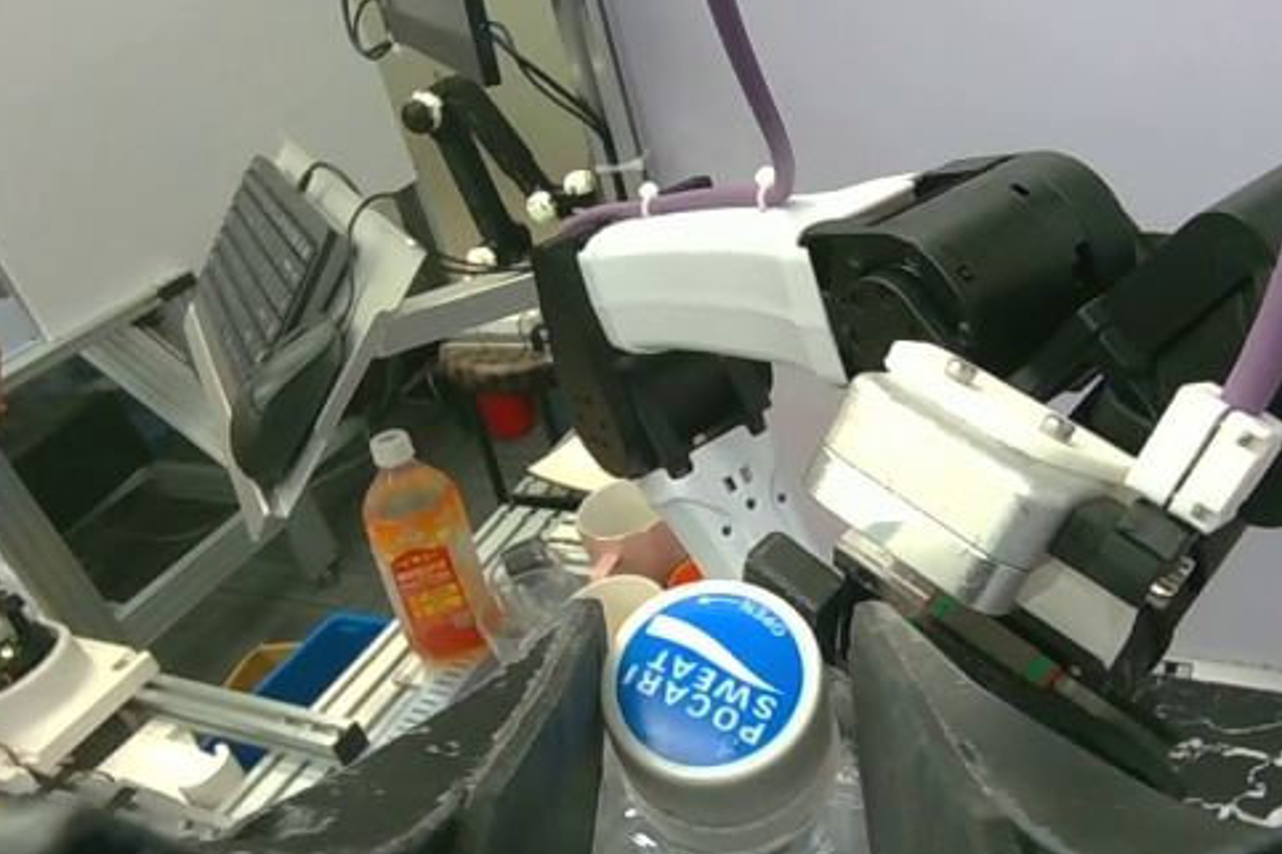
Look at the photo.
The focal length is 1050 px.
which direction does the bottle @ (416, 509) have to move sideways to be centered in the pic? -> right
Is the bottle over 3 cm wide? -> yes
